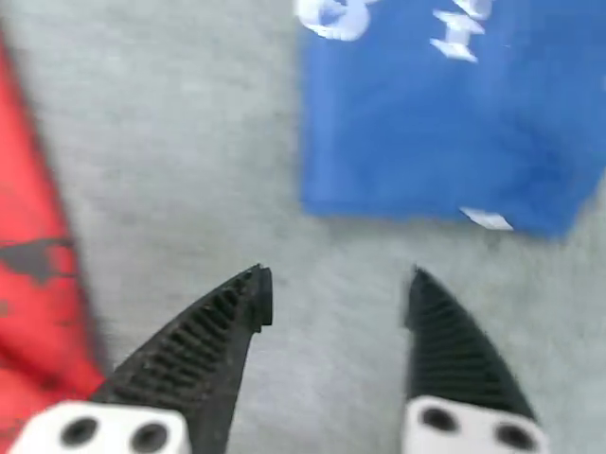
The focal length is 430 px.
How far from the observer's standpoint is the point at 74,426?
73 millimetres

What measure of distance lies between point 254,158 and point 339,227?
0.06 metres

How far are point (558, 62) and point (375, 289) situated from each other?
15.4cm

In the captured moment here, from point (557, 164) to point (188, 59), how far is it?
203mm

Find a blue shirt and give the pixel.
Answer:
[445,123]

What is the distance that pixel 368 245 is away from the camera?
0.25 meters

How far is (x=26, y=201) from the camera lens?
0.758ft

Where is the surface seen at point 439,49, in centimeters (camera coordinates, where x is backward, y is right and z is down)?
(-22.1, 7.3, -8.9)

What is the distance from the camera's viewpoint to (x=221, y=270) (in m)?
0.24

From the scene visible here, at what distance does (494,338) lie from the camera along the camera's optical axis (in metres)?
0.26

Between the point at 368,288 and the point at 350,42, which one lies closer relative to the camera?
the point at 350,42

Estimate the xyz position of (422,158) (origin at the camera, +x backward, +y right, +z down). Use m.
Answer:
(-0.220, 0.064, -0.033)

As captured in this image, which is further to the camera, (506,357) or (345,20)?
(506,357)

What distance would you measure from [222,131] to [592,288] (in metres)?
0.24

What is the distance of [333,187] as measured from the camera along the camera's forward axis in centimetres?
21.4

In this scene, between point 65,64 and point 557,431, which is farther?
point 557,431

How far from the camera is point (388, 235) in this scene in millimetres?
249

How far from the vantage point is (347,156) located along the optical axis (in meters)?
0.21
